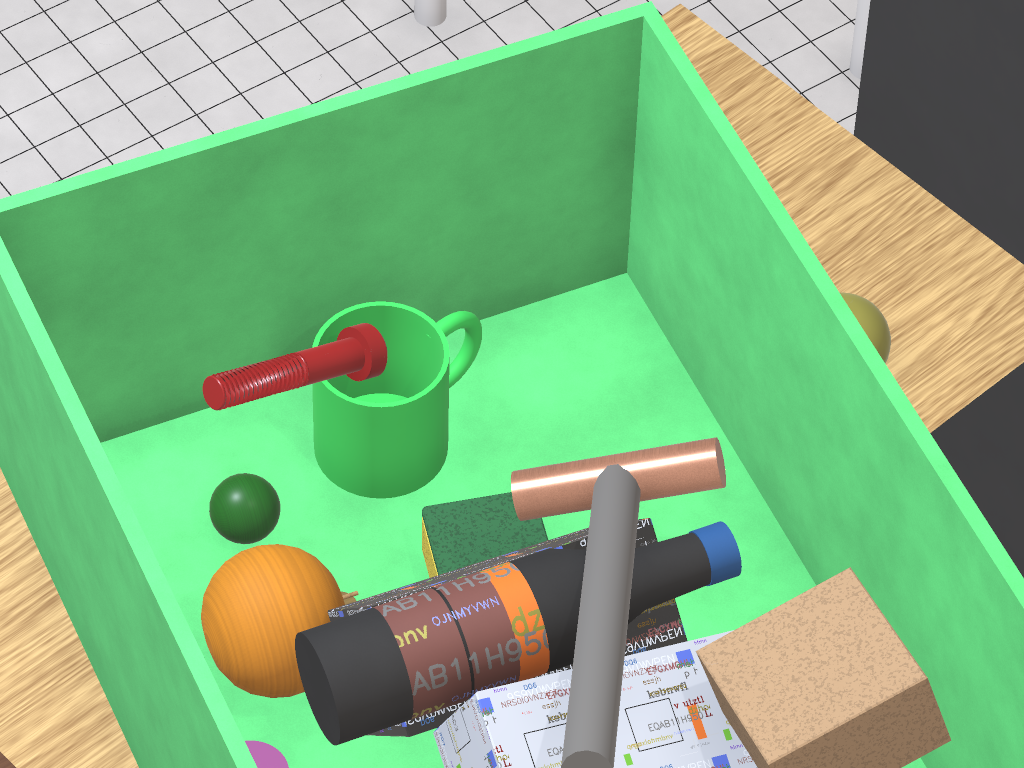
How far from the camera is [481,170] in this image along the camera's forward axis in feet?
7.662

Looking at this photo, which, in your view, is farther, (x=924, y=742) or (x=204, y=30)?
(x=204, y=30)

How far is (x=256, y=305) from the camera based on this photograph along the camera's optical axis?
234.0 centimetres

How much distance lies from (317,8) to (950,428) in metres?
0.892

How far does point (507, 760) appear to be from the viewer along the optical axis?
2.031 metres

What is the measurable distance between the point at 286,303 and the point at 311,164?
0.363 feet

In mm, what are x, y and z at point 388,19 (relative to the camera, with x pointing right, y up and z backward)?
(-107, 316, -3589)

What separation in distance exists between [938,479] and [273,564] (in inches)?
14.48

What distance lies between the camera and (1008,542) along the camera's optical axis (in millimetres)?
2938

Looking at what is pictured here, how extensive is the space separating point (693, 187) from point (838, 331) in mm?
179

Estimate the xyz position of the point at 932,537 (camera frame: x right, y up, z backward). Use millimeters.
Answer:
(216, -79, -2127)

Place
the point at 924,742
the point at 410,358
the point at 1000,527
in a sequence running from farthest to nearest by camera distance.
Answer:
the point at 1000,527, the point at 410,358, the point at 924,742

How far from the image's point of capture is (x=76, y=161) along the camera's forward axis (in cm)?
347.6

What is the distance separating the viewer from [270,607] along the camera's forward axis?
86.73 inches

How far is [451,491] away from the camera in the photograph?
2.355 meters

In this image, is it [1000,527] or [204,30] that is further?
[204,30]

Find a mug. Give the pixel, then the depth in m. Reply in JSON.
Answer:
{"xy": [394, 406], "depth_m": 2.288}

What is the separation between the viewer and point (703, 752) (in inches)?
81.42

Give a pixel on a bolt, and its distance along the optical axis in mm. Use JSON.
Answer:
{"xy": [301, 368], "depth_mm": 2273}
